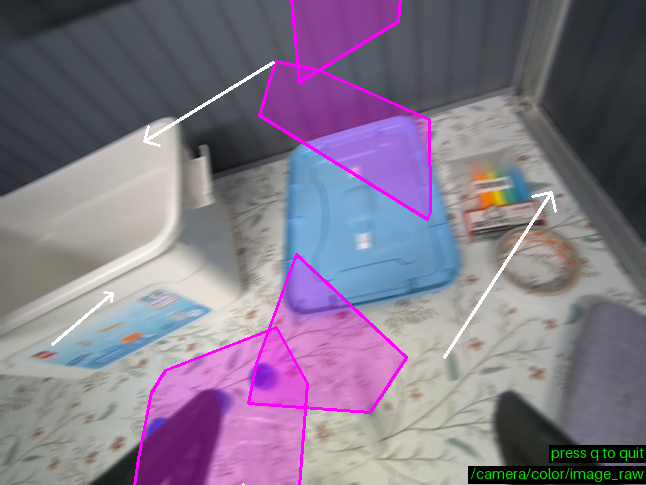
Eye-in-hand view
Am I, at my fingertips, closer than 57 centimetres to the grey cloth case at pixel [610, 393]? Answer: yes
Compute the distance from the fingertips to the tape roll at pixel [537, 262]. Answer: roughly 34.3 centimetres
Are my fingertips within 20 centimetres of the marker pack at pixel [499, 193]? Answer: no
